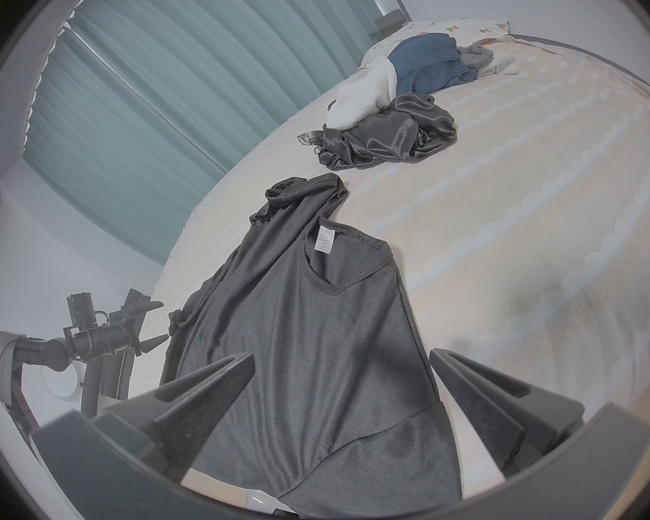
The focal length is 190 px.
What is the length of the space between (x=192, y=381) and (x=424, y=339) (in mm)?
142

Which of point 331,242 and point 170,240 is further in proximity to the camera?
point 170,240

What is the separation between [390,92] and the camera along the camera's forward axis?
0.819ft

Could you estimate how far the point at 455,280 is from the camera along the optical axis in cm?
13.1

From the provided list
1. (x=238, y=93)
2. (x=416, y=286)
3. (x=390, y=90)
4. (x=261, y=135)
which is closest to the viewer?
(x=416, y=286)

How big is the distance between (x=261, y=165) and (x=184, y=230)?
0.870m

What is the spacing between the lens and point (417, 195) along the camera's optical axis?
0.633 feet

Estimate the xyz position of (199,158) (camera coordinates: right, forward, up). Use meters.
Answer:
(-1.051, 1.336, 0.830)

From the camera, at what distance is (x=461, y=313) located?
0.386 ft

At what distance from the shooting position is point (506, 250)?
0.374 ft

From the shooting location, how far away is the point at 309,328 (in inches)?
7.34

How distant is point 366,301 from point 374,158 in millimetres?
206

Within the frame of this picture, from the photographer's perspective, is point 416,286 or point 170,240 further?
point 170,240

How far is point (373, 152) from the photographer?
0.804ft

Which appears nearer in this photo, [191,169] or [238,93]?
[238,93]

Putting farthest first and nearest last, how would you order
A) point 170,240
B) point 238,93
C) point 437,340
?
point 170,240, point 238,93, point 437,340

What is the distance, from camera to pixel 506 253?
11.4 centimetres

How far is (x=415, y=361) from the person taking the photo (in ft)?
0.386

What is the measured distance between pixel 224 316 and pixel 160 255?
2.582 m

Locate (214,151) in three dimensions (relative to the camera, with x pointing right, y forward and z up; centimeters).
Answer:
(-90.5, 133.0, 87.1)

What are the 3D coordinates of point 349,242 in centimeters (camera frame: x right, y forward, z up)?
(2.8, 21.4, 1.9)

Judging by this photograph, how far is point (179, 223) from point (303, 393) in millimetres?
2266

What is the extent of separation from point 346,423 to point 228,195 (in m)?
0.857
